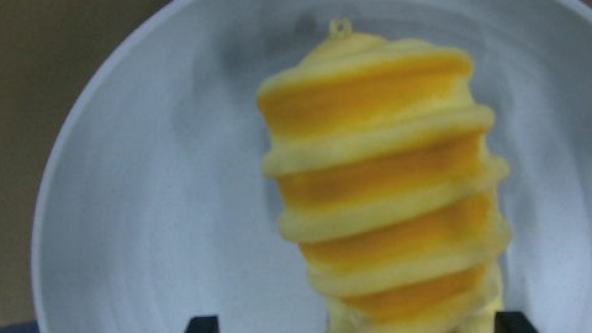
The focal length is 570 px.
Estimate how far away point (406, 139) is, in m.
0.138
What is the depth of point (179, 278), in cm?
19.4
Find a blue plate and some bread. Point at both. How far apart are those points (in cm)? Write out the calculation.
Blue plate: pixel (149, 206), depth ≈ 18.8 cm
Bread: pixel (390, 230), depth ≈ 13.9 cm
Difference in the image plane ≈ 7.3 cm
Depth difference = 18.8 − 13.9 = 4.9 cm
Total distance = √(difference in the image plane² + depth difference²) = √(7.3² + 4.9²) = 8.8 cm
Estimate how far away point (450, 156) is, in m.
0.142
